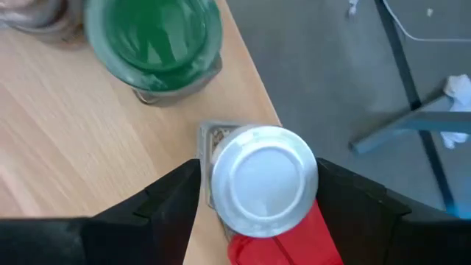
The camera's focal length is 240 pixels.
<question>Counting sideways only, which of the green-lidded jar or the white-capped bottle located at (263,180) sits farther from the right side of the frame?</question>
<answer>The green-lidded jar</answer>
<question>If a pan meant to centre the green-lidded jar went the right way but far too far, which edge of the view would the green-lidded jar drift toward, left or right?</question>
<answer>Right</answer>
